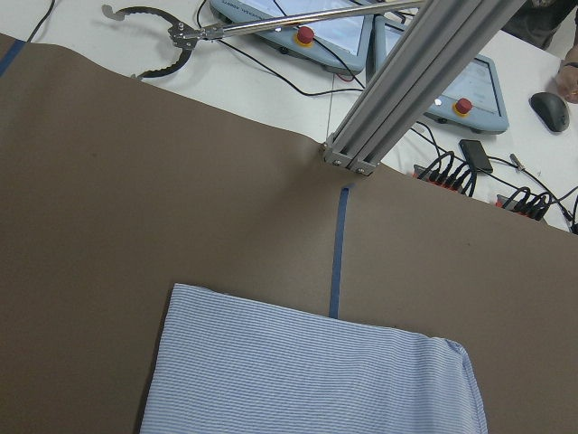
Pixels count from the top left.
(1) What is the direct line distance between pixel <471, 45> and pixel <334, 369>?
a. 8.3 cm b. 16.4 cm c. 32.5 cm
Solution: c.
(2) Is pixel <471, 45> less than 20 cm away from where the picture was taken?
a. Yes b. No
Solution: b.
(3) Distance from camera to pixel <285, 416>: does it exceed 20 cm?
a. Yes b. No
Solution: a.
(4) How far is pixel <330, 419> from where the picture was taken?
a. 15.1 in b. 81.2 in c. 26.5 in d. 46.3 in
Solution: a.
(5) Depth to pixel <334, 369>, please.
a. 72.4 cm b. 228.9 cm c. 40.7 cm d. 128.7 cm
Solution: c.
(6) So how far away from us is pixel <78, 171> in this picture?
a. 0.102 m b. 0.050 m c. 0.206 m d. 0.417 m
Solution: d.
